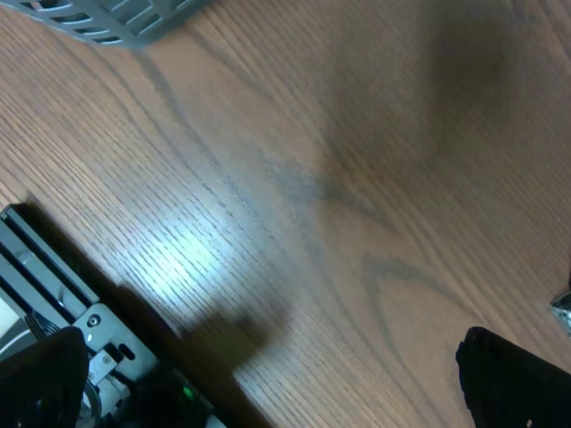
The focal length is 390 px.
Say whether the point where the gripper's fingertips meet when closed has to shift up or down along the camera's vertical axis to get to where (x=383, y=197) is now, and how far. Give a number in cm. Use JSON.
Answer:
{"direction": "up", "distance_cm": 4.7}

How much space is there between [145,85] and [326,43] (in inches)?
5.92

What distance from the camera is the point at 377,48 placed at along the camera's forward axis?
0.308m

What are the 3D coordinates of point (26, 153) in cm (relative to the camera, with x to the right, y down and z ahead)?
(-22.0, -5.1, 31.7)

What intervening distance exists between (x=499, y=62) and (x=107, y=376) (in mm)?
390

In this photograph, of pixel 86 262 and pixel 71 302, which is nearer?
pixel 71 302

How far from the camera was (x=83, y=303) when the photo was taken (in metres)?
0.302

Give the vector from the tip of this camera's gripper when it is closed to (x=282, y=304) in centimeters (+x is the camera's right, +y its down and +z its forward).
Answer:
(0.2, 4.2, 22.8)

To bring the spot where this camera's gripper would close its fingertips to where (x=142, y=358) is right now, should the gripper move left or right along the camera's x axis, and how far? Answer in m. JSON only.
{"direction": "left", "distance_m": 0.107}

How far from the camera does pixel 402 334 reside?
323 mm

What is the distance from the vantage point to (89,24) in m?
0.237

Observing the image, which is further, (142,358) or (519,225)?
(519,225)

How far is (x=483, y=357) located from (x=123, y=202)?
0.297 m

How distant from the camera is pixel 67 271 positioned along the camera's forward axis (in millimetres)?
303

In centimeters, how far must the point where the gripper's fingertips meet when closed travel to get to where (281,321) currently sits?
23.6

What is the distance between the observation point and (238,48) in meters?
0.309

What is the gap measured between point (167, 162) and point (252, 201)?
7.8cm

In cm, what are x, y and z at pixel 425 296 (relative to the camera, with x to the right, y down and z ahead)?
(11.4, 6.8, 32.1)

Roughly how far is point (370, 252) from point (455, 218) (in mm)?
73

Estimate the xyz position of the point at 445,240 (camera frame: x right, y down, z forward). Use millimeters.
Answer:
(129, 22, 318)

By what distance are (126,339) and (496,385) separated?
0.913 ft

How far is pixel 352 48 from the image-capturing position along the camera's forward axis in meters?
0.308

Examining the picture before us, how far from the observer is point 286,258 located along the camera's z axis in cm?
32.0

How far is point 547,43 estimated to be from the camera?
307 millimetres
